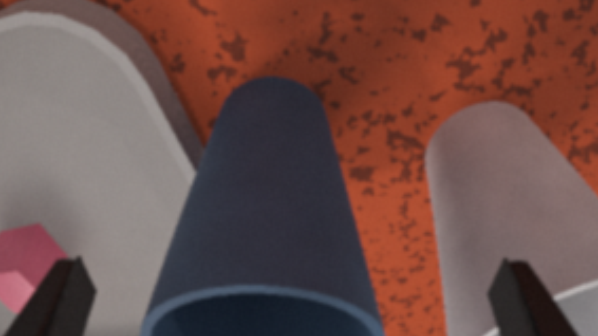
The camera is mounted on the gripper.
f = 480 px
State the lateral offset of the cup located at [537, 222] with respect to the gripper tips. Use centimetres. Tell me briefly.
Estimate: 7.9 cm to the right.
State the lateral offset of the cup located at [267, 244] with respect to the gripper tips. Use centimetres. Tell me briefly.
Estimate: 0.6 cm to the left.
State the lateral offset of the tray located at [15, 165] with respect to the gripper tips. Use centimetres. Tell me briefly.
Estimate: 14.8 cm to the left.
